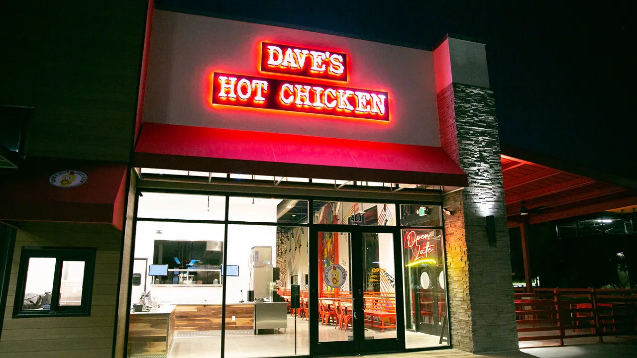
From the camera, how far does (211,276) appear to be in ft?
39.0

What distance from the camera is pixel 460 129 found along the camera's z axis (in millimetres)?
9211

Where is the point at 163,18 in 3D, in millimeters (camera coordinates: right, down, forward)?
(-2845, -2964, 8422)

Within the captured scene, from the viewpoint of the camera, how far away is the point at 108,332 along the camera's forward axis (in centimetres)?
662

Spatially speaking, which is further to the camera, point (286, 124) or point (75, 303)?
point (286, 124)

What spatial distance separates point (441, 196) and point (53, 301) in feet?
23.3

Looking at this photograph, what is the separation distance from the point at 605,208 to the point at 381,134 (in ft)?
27.1

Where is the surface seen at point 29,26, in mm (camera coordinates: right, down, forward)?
(-4461, -2363, 7062)

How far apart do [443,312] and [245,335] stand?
4516 mm

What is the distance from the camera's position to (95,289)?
6676 millimetres

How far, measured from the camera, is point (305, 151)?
8.05m

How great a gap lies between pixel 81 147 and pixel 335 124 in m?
4.45

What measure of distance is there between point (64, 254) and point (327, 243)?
432 cm

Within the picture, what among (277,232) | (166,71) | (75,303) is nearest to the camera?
(75,303)

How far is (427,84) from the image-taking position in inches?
390

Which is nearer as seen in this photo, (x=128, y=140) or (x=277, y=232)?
(x=128, y=140)

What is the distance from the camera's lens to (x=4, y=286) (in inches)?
250

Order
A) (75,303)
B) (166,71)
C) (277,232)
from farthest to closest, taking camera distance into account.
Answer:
(277,232) > (166,71) > (75,303)

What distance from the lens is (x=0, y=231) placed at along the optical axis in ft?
21.5

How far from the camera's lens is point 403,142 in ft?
30.9

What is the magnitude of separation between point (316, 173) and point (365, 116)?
6.84ft

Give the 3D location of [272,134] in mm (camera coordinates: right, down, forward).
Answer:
(-835, -816, 8383)

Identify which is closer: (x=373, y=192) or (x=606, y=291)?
(x=373, y=192)
